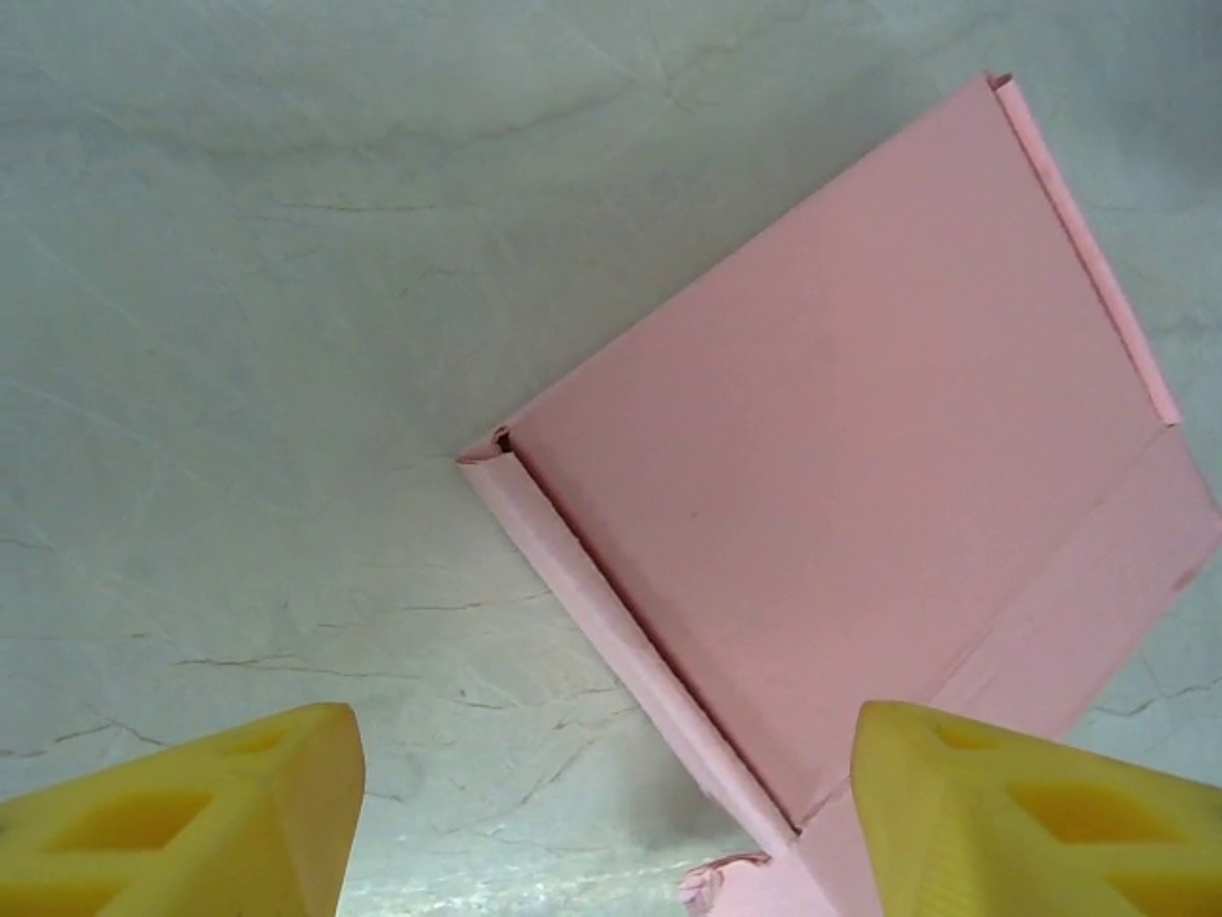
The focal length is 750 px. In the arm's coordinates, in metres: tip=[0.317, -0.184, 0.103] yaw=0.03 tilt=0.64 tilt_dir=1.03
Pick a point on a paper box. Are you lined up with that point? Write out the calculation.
Paper box: at (884, 463)
Going straight down, the gripper lands at: (467, 640)
Gap right in the image ≈ 0.079 m
Gap up in the image ≈ 0.039 m
Image right, in the arm's axes = (cos(yaw), sin(yaw)) = (cos(0.03), sin(0.03)) = (1.000, 0.030)
Image up, in the arm's axes = (-sin(yaw), cos(yaw)) = (-0.030, 1.000)
Move = gap right * image right + gap up * image up = 0.079 * (1.000, 0.030) + 0.039 * (-0.030, 1.000) = (0.078, 0.041) m
Target = tip + move = (0.317, -0.184) + (0.078, 0.041) = (0.395, -0.143) m
Distance to move = sqrt(0.078^2 + 0.041^2) = 0.088 m
Lined up (within 0.02 m)? 0.088 >= 0.02, so no
